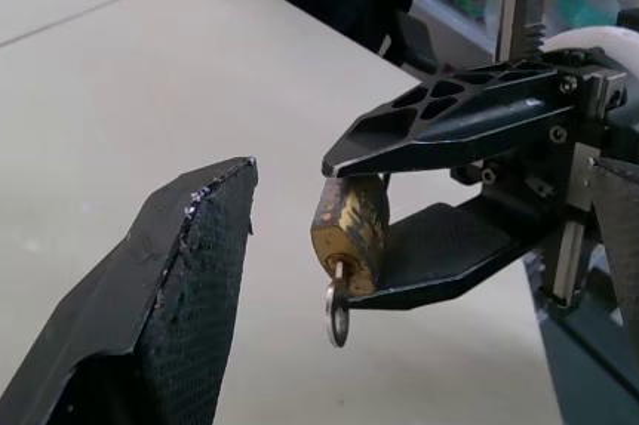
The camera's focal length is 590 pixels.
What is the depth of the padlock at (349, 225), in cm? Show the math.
Real size: about 2.5 cm
Opposite edges: (349, 178), (349, 295)
Size in pixels = 295 - 178 = 117 px
Depth = focal length * real size / size in pixels = 590 * 2.5 / 117 = 12.6 cm
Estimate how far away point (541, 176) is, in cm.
16.4
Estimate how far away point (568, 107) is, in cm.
14.8
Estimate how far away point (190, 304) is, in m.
0.071
